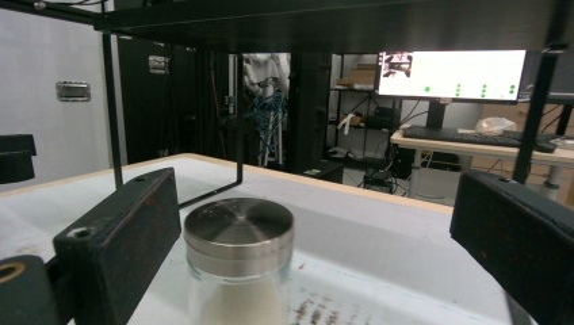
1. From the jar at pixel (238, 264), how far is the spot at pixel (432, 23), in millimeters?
~198 millimeters
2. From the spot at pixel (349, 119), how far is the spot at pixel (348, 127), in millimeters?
~124 millimeters
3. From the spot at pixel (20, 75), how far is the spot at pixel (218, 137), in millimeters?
~969 millimeters
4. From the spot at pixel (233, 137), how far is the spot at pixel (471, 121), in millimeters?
~2053 millimeters
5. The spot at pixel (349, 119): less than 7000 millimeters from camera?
yes
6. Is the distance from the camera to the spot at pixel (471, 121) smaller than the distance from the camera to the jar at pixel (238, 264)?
no
